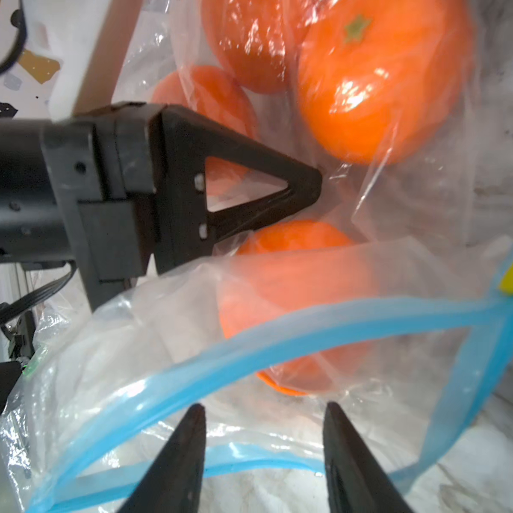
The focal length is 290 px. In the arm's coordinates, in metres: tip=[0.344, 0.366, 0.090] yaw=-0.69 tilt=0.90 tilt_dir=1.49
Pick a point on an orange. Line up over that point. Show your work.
Orange: pixel (386, 54)
Going straight down, the gripper lands at: (343, 387)
Gap right in the image: about 0.046 m
Gap up in the image: about 0.116 m
Image right, in the arm's axes = (cos(yaw), sin(yaw)) = (cos(-0.69), sin(-0.69)) = (0.771, -0.637)
Image up, in the arm's axes = (-sin(yaw), cos(yaw)) = (0.637, 0.771)
Move = gap right * image right + gap up * image up = 0.046 * (0.771, -0.637) + 0.116 * (0.637, 0.771) = (0.109, 0.060) m
Goal = tip + move = (0.344, 0.366) + (0.109, 0.060) = (0.453, 0.426) m
Distance to move = sqrt(0.109^2 + 0.060^2) = 0.124 m
Lined up already (within 0.02 m)? 0.124 >= 0.02, so no
